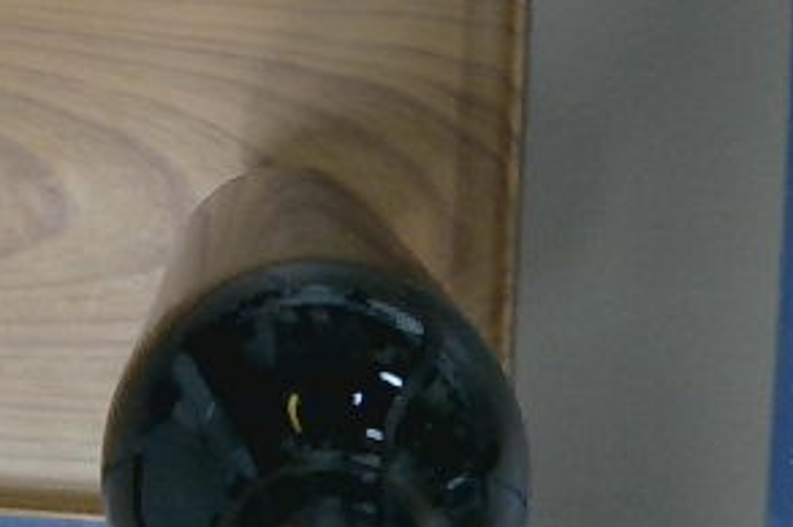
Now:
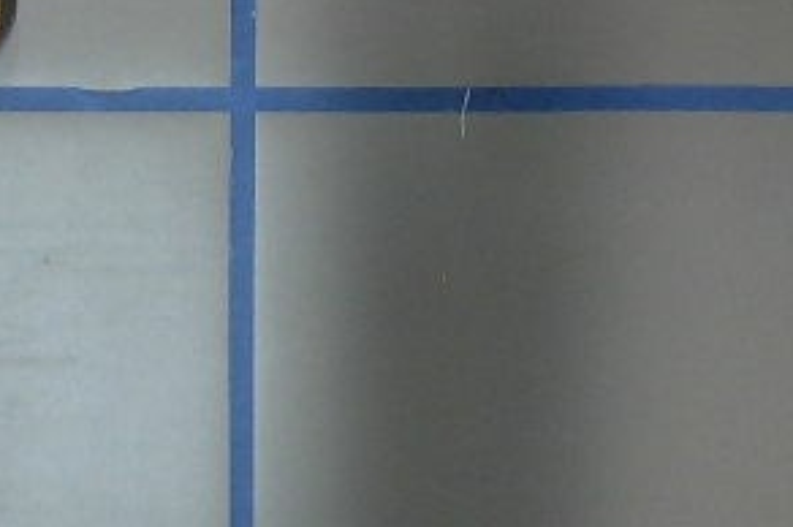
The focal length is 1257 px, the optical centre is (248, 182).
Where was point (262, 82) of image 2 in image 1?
out of view
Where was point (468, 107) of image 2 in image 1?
out of view
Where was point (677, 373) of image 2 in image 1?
out of view
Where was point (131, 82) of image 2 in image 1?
out of view
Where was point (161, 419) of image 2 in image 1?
out of view
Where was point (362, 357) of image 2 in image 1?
out of view
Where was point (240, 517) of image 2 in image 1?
out of view
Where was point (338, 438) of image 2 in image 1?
out of view
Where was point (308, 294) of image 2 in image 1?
out of view
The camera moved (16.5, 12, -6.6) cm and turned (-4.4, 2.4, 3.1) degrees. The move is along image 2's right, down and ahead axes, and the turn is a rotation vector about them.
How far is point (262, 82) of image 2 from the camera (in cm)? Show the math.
Match in image 1: out of view, so can't triangulate
Depth ≈ 49.3 cm
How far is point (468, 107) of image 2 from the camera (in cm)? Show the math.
Match in image 1: out of view, so can't triangulate
Depth ≈ 49.1 cm
